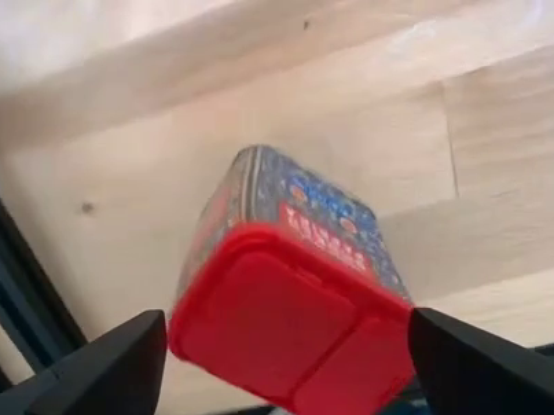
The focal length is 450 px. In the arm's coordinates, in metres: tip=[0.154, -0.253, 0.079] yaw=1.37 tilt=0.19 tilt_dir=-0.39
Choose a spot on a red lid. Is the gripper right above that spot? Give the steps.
Red lid: at (286, 330)
Spot straight below the gripper: (281, 314)
Error right in the picture ≈ 0.001 m
Error up in the picture ≈ -0.005 m
Picture right, in the arm's axes = (cos(yaw), sin(yaw)) = (cos(1.37), sin(1.37)) = (0.199, 0.980)
Picture up, in the arm's axes = (-sin(yaw), cos(yaw)) = (-0.980, 0.199)
Move = error right × picture right + error up × picture up = 0.001 × (0.199, 0.980) + (-0.005) × (-0.980, 0.199) = (0.005, 0.000) m
Goal = tip + move = (0.154, -0.253) + (0.005, 0.000) = (0.159, -0.253) m
Distance to move = √(0.005² + 0.000²) = 0.005 m
Lined up (within 0.02 m)? 0.005 < 0.02, so yes
